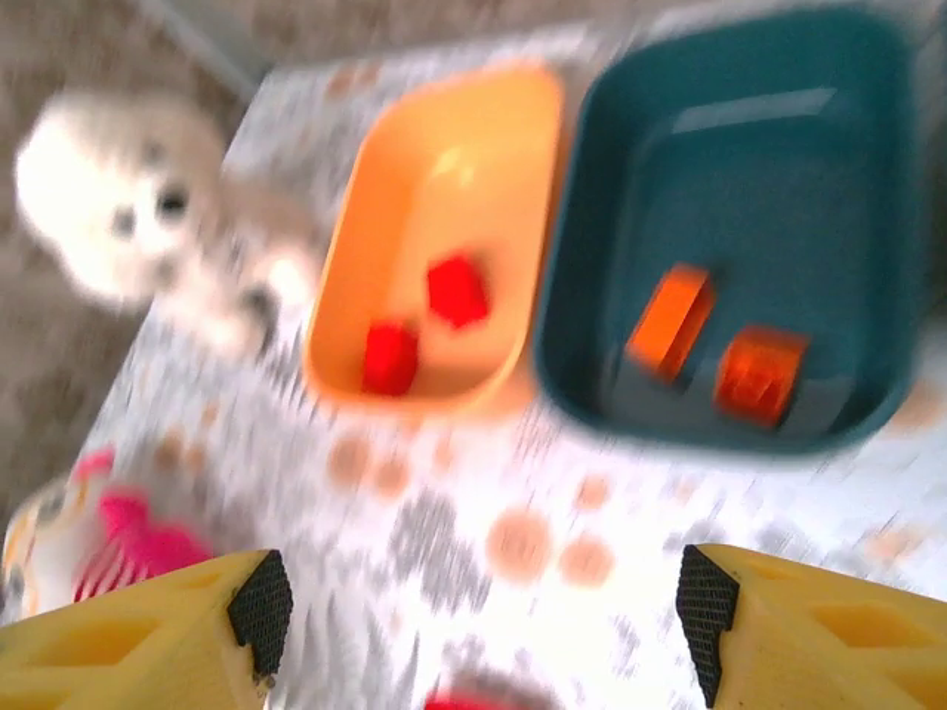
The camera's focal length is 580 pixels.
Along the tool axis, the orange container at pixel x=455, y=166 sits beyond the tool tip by 0.415 m.
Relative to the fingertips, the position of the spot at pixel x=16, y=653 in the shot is lower.
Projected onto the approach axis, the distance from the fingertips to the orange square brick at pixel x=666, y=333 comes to 0.208 m.
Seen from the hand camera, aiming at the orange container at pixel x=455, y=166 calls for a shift up.
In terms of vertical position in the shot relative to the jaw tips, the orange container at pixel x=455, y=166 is further up.
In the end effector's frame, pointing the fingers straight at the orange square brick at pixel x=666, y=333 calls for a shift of 0.099 m right and 0.046 m down.
